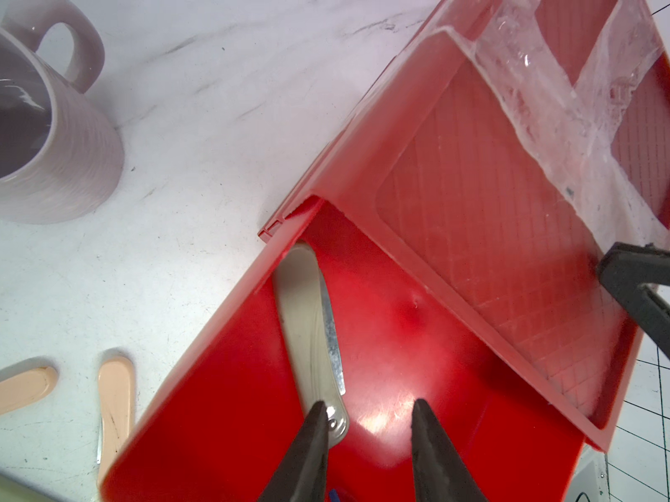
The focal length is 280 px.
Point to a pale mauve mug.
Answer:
(21,130)

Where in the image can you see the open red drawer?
[404,348]

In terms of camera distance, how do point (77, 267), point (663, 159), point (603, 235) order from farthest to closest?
point (77, 267) → point (663, 159) → point (603, 235)

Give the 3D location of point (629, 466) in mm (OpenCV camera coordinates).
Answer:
(537, 370, 465)

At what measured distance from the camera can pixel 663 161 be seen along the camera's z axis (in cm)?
15.3

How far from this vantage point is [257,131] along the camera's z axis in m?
0.28

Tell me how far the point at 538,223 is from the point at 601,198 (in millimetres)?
50

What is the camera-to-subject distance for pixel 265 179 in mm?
287

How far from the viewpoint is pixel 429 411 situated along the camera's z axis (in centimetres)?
8.4

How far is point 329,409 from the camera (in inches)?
5.56

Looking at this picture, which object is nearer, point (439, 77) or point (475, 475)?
point (439, 77)

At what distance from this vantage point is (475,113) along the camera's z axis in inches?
3.79

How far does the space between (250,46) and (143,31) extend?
0.280ft

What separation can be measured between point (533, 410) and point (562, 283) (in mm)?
92

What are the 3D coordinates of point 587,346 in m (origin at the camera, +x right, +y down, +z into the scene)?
(0.121, 0.043, 0.125)

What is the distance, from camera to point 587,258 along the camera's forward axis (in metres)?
0.12

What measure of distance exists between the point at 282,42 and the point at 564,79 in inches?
10.48

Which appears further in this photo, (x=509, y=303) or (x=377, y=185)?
(x=509, y=303)

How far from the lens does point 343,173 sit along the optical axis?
0.268 feet

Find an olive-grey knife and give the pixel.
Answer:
(306,331)
